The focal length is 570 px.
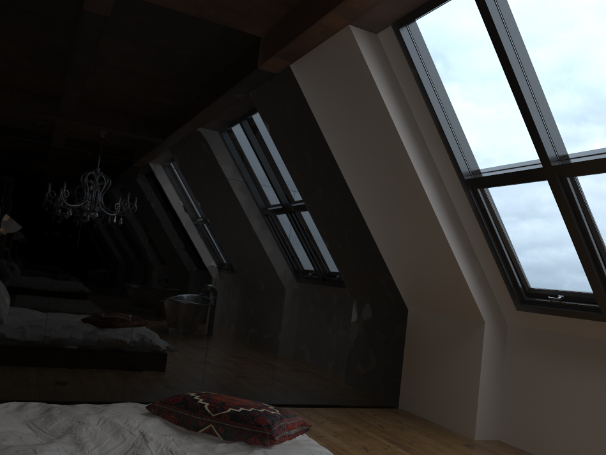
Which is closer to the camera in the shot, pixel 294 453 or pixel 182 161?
pixel 294 453

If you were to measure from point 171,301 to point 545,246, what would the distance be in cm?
304

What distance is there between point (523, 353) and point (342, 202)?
2130mm

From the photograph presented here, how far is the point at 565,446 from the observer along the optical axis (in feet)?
14.3

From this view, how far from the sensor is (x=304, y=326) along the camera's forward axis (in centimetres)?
537

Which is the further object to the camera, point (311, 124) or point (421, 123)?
point (311, 124)

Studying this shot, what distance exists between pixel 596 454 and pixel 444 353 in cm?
152

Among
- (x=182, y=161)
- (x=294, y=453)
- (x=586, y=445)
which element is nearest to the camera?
(x=294, y=453)

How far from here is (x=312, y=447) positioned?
8.70 ft

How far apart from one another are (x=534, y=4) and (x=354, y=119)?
6.13 feet

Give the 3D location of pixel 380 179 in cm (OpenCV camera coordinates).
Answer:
(70, -43, 512)

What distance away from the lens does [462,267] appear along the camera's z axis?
4833 millimetres

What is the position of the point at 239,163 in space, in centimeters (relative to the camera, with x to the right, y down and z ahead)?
(-57, -58, 513)

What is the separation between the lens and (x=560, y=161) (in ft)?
12.4

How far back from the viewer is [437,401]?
531cm

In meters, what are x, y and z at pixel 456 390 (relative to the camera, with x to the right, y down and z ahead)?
(1.38, 1.47, 5.10)

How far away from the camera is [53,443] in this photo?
90.1 inches

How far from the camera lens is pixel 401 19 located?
4213 mm

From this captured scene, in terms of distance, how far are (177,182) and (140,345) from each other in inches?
55.5

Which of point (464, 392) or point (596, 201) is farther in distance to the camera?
point (464, 392)

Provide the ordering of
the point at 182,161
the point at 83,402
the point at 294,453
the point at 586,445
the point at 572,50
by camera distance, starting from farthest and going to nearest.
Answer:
the point at 182,161 > the point at 83,402 > the point at 586,445 > the point at 572,50 > the point at 294,453

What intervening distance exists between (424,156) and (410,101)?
460 mm

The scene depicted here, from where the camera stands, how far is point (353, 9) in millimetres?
3922
